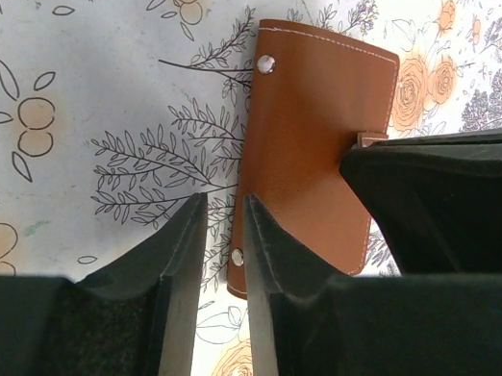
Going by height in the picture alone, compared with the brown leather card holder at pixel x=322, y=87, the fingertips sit lower.
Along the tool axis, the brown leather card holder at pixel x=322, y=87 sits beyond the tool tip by 4 centimeters.
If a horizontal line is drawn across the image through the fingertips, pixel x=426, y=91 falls above it.
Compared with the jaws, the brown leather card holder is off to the right.
